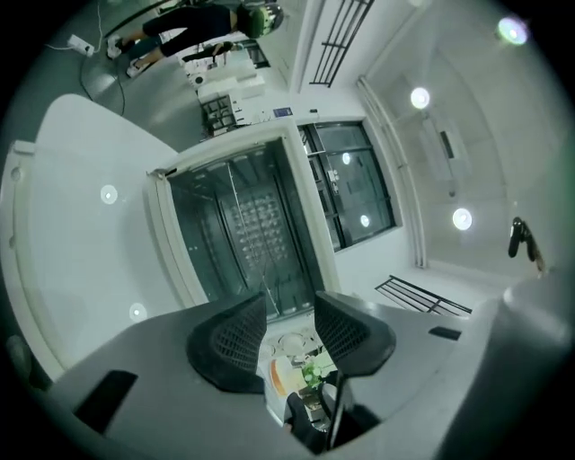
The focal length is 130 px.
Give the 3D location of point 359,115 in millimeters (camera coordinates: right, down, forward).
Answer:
(1964, -3209, 2948)

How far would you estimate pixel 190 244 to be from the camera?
21.7cm

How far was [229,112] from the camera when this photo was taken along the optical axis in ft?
7.86

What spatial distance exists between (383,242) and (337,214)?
1501mm

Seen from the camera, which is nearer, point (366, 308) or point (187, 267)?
point (366, 308)

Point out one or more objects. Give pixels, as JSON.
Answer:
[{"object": "wire rack", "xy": [250, 230]}]

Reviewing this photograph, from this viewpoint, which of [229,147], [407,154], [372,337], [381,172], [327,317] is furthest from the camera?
[381,172]

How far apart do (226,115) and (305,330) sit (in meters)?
3.83

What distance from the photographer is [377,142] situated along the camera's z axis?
308.1 cm

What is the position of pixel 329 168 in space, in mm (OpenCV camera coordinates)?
(961, -1489, 3154)

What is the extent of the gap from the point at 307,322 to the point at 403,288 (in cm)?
395.5

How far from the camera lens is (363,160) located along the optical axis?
3354 millimetres

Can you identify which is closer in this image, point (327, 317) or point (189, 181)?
point (327, 317)

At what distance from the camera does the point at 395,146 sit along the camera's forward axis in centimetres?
283.0

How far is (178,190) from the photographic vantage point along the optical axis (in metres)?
0.21

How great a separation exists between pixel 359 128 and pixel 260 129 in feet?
15.54

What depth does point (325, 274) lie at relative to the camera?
0.683 feet

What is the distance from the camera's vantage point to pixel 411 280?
276.9 centimetres
